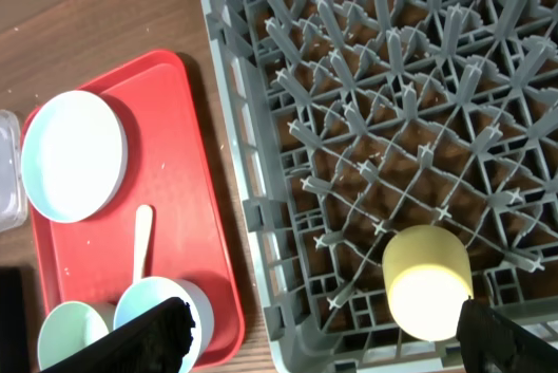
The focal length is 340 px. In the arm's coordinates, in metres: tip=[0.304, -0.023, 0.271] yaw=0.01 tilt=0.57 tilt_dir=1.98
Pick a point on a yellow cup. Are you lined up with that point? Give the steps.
Yellow cup: at (425, 258)
Where the gripper would land: (386, 245)
Offset right in the image ~ 0.035 m
Offset up in the image ~ 0.001 m
Image right, in the arm's axes = (cos(yaw), sin(yaw)) = (cos(0.01), sin(0.01)) = (1.000, 0.010)
Image up, in the arm's axes = (-sin(yaw), cos(yaw)) = (-0.010, 1.000)
Move = offset right * image right + offset up * image up = 0.035 * (1.000, 0.010) + 0.001 * (-0.010, 1.000) = (0.035, 0.001) m
Goal = tip + move = (0.304, -0.023) + (0.035, 0.001) = (0.339, -0.022) m
Distance to move = sqrt(0.035**2 + 0.001**2) = 0.035 m
Lined up (within 0.02 m)? 0.035 >= 0.02, so no
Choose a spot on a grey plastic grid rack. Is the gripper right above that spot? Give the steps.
Grey plastic grid rack: at (456, 115)
Where the gripper would land: (386, 245)
Offset right in the image ~ 0.072 m
Offset up in the image ~ 0.133 m
Image right, in the arm's axes = (cos(yaw), sin(yaw)) = (cos(0.01), sin(0.01)) = (1.000, 0.010)
Image up, in the arm's axes = (-sin(yaw), cos(yaw)) = (-0.010, 1.000)
Move = offset right * image right + offset up * image up = 0.072 * (1.000, 0.010) + 0.133 * (-0.010, 1.000) = (0.071, 0.134) m
Goal = tip + move = (0.304, -0.023) + (0.071, 0.134) = (0.375, 0.111) m
Distance to move = sqrt(0.071**2 + 0.134**2) = 0.152 m
Lined up (within 0.02 m)? 0.152 >= 0.02, so no
